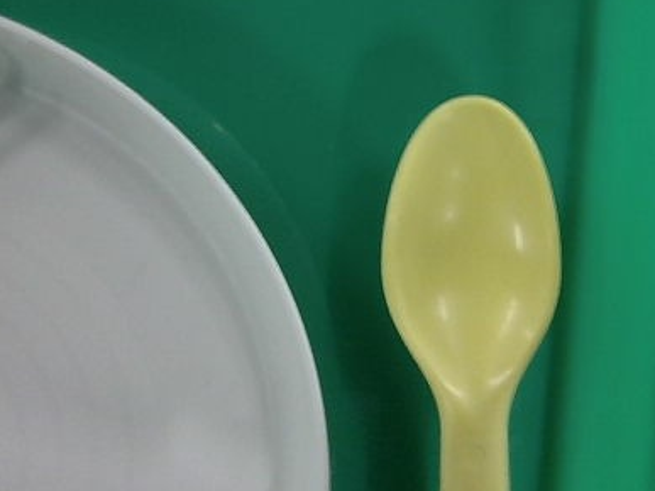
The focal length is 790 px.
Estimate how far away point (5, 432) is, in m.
0.158
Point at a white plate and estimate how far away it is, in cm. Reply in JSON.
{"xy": [97, 363], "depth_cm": 15.9}
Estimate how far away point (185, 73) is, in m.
0.165
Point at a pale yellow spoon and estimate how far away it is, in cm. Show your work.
Location: (473, 244)
Edges: (391, 314), (550, 314)
Apparent size = 550 - 391 = 159 px
Real size ≈ 3.0 cm
Depth = focal length * real size / apparent size = 790 * 3.0 / 159 = 14.9 cm
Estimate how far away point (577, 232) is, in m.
0.169
